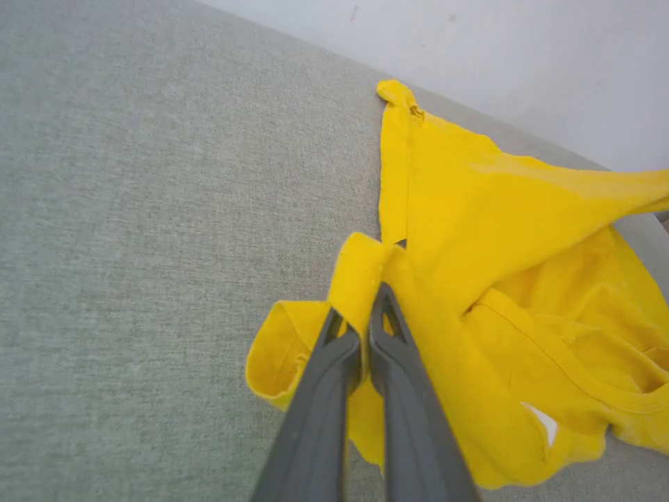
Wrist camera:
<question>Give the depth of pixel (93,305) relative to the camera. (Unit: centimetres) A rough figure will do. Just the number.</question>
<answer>13</answer>
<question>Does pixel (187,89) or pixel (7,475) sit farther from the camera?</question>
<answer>pixel (187,89)</answer>
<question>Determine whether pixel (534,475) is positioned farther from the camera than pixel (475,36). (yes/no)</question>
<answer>No</answer>
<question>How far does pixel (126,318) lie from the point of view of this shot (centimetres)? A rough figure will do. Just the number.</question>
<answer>13</answer>
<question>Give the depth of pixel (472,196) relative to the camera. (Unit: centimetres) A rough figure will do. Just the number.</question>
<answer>21</answer>
